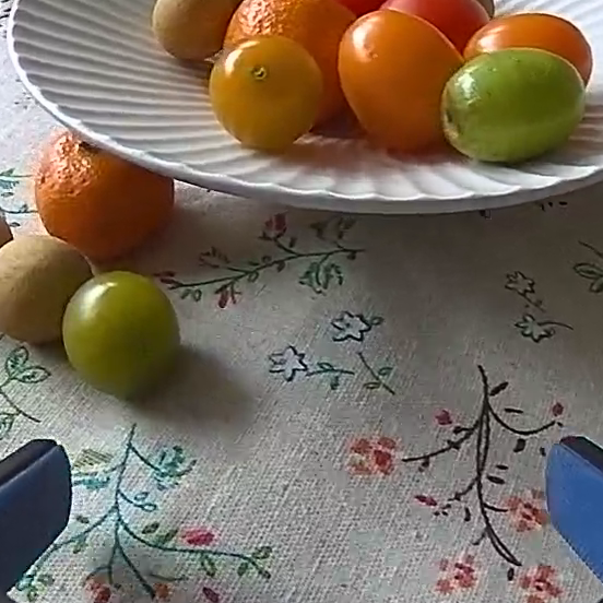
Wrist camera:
[request] How broad is the green tomato seen at x=123, y=333? Roughly is fine.
[reply] 3cm.
[request] Please report the distance between the lens and the green tomato seen at x=123, y=333. Roughly is fine.
[reply] 17cm.
